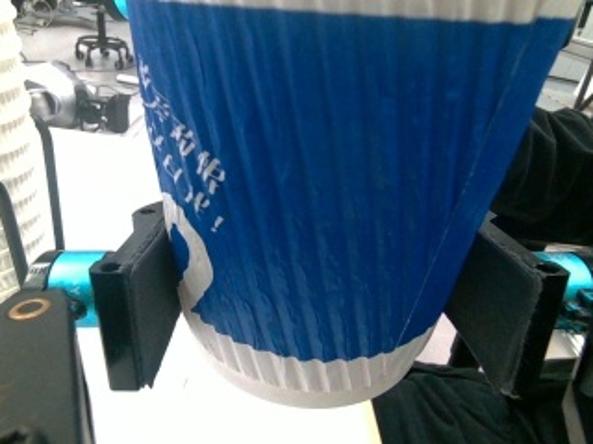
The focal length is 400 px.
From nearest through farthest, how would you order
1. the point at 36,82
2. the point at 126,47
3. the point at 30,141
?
the point at 30,141 → the point at 36,82 → the point at 126,47

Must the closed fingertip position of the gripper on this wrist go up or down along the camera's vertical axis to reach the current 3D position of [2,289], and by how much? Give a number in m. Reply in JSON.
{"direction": "down", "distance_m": 0.032}

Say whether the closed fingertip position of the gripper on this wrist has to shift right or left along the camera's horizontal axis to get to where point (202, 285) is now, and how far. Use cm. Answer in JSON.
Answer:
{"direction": "left", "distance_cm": 2.1}

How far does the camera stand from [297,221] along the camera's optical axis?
0.065 meters

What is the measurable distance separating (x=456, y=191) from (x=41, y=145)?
24.2 cm

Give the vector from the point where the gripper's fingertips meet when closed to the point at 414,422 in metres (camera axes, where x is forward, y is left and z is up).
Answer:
(0.264, -0.106, -0.179)

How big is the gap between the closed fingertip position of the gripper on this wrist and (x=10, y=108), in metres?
0.172

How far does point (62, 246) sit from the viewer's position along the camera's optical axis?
277 mm

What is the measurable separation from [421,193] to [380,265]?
0.014m

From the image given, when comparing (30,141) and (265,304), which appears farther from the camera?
(30,141)

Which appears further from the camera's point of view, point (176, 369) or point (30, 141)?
point (176, 369)

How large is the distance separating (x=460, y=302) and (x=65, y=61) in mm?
3138

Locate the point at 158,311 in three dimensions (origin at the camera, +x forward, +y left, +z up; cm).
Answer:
(8.2, 2.9, -1.9)

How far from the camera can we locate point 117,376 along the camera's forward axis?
76 millimetres

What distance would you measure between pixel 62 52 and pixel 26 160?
3.123 meters

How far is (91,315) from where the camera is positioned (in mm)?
76

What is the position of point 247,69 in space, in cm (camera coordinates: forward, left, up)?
(5.3, 0.7, 2.0)

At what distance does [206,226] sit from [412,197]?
1.36 inches

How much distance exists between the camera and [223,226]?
68 millimetres

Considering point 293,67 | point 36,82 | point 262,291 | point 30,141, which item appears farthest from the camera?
point 36,82

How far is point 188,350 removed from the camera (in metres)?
0.270

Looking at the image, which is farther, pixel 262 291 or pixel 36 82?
pixel 36 82

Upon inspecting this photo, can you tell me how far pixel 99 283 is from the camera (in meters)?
0.071

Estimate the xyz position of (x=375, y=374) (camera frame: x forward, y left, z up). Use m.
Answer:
(0.085, -0.016, -0.032)

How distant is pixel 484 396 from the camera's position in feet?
1.314

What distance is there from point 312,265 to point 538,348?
48 millimetres

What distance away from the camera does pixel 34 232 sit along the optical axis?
0.222 m
